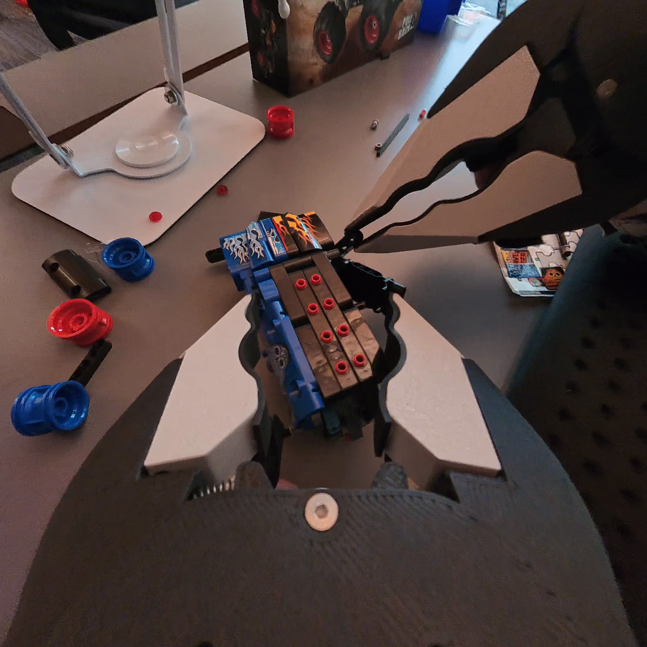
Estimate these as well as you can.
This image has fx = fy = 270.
Tell me the distance from the viewpoint to the point at x=357, y=2.
13.0 inches

Which one is deeper in the image, the point at x=290, y=123 or the point at x=278, y=335?
the point at x=290, y=123

How far does the point at x=584, y=338 lie from the point of view of this shot?
8.1 inches

How far is the point at x=403, y=67 from where the picture was taken?
15.9 inches

